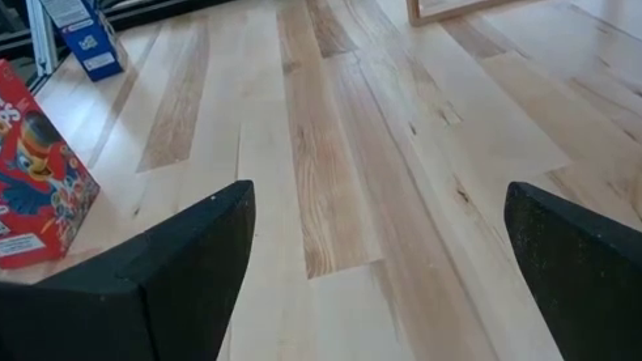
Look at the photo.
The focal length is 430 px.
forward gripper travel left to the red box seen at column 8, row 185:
138 mm.
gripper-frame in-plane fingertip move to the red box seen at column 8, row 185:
221 mm to the left, 70 mm down.
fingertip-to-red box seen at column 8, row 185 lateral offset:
221 mm to the left.
